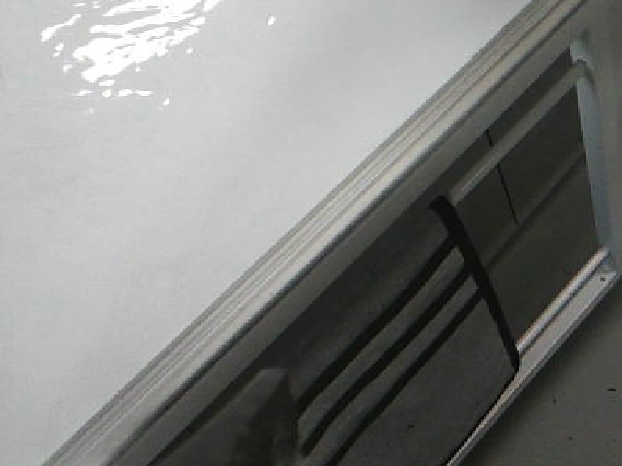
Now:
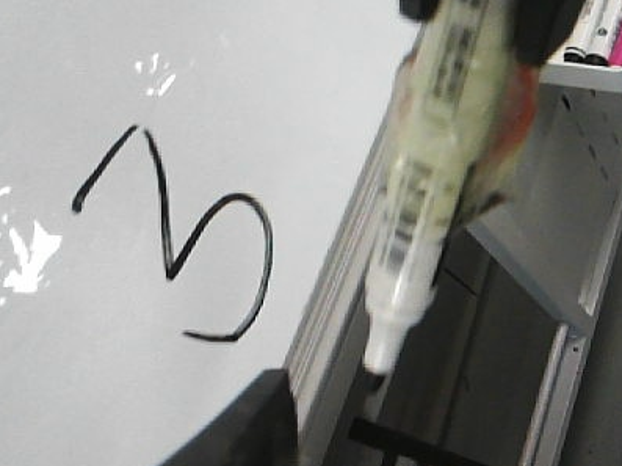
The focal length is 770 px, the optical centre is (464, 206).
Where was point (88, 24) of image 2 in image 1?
out of view
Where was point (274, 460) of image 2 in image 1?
on the gripper
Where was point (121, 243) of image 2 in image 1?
out of view
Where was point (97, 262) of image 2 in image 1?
out of view
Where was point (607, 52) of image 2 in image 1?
out of view
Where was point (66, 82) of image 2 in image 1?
out of view
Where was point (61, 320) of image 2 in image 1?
out of view
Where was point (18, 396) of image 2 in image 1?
out of view
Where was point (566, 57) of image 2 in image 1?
out of view
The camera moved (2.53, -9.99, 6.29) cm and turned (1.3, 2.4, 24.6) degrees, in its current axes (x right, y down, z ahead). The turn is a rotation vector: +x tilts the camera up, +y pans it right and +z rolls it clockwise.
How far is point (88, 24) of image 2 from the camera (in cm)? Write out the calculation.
Match in image 1: out of view, so can't triangulate
Depth ~ 29.2 cm
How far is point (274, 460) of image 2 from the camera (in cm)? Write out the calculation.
Match in image 1: it moves with the camera, so can't triangulate
Depth ~ 9.8 cm
